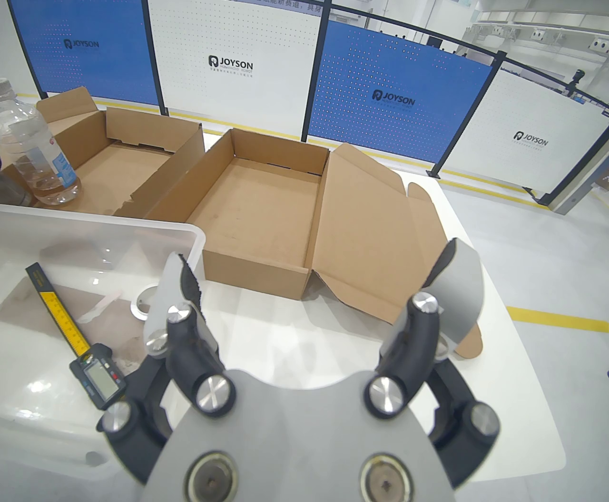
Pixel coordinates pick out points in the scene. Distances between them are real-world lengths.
Pixel 515,269 to pixel 423,170, how far? 1.30 m
Depth to pixel 111,102, please. 2.25 m
Straight-line distance, pixel 111,102 to pixel 298,18? 2.09 m
0.19 m — is pixel 150,329 closer than that to the camera? (Y/N) Y
What depth would a depth sensor at the camera report for pixel 423,170? 2.39 m
Work out how far pixel 298,18 is from the camera's viewpoint. 1.68 m
